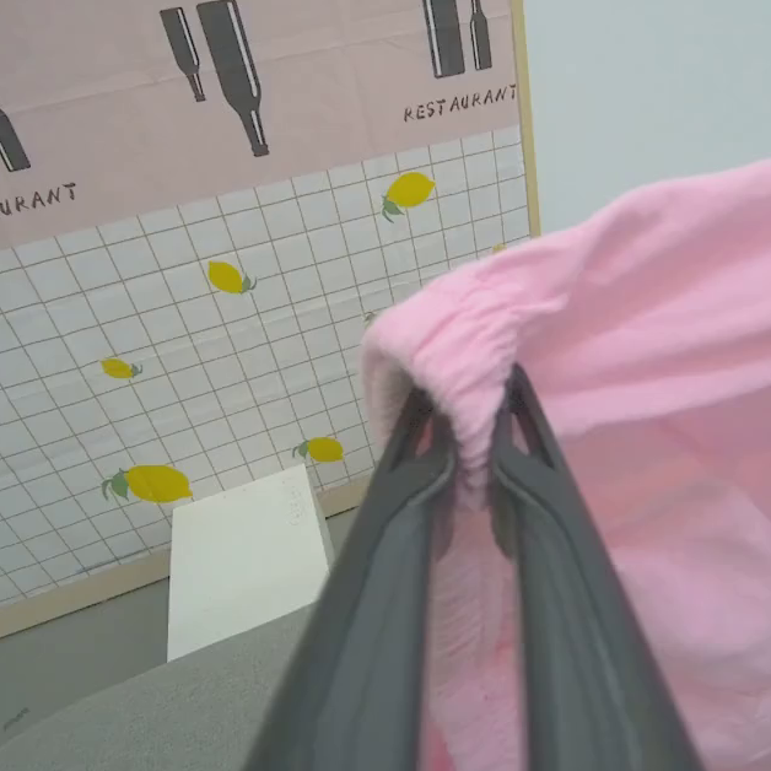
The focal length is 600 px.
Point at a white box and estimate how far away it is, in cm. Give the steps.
Pixel: (247, 572)
Edge pixels: (169, 585), (325, 529)
Size in the image = √((325 - 169)² + (585 - 529)²) = 166 px
Actual size ≈ 23.2 cm
Distance from the camera = focal length × actual size / size in the image = 600 × 23.2 / 166 = 83.9 cm
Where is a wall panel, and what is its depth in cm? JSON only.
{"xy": [30, 161], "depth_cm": 68.4}
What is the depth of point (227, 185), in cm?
77.6
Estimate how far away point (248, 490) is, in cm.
98.9
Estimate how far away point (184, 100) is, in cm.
71.6
